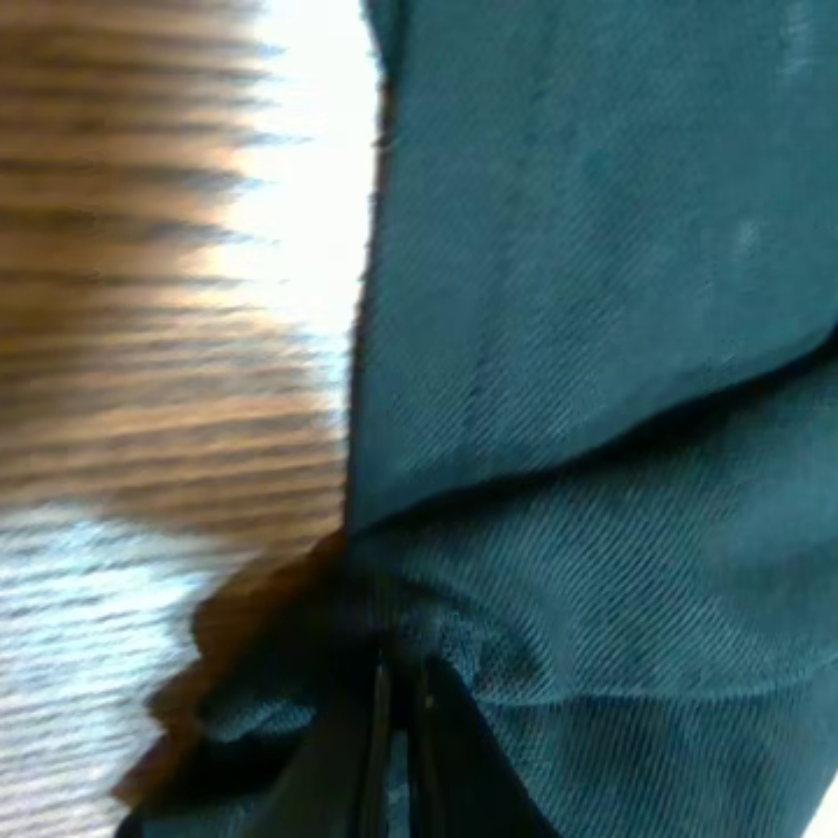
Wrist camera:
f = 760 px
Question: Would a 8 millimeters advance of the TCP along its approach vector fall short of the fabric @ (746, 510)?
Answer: Yep.

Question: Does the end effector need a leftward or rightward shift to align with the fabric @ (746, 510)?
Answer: Right.

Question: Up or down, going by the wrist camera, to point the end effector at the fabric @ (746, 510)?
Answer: Up.

